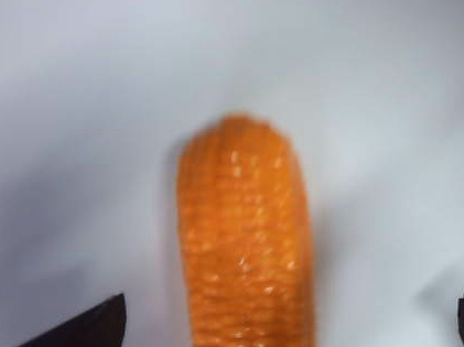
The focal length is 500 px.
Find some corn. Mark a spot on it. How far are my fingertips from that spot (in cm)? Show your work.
Where the fingertips would meet: at (294, 309), depth ≈ 13.3 cm
Corn: at (240, 196), depth ≈ 17.4 cm
Ahead = object depth - fingertip depth = 17.4 - 13.3 = 4.1 cm
Right of the fingertips ≈ -1.9 cm
Down from the fingertips ≈ -3.1 cm
Total distance = √(ahead² + right² + down²) = √(4.1² + (-1.9)² + (-3.1)²) = 5.5 cm
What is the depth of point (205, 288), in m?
0.173
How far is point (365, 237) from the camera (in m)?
0.228
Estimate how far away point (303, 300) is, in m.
0.178
